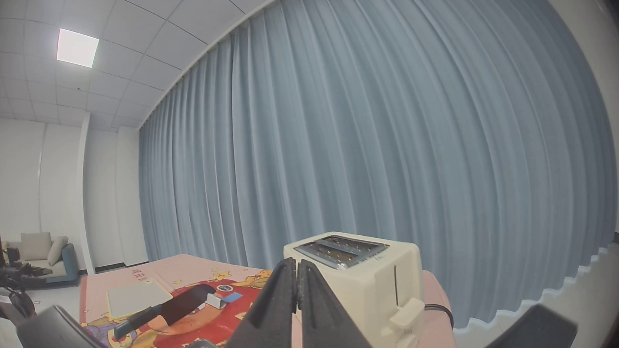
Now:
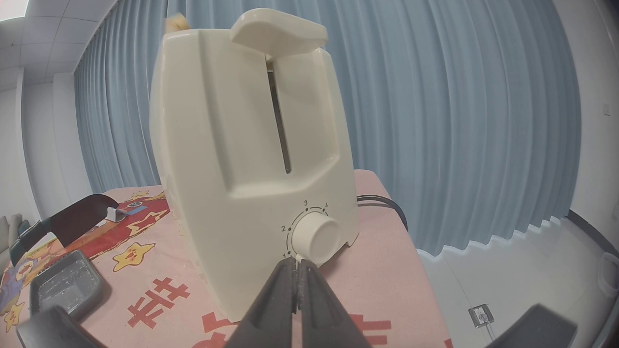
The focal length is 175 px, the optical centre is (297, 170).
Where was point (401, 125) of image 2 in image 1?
[452, 204]
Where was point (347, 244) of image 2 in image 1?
[417, 340]
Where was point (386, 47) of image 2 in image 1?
[431, 132]
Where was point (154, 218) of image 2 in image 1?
hidden
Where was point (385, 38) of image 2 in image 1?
[430, 123]
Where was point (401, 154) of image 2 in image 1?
[454, 231]
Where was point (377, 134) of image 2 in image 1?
[430, 215]
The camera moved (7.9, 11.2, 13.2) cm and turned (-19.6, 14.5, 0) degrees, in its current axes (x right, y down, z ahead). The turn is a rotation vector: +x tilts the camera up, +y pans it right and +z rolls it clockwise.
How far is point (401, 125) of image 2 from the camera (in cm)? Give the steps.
In image 1: (452, 204)
Lens distortion: too large to triangulate
Depth by eye: about 75.0 cm
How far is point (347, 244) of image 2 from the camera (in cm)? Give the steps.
In image 1: (417, 340)
Lens distortion: too large to triangulate
Depth by eye: about 13.7 cm
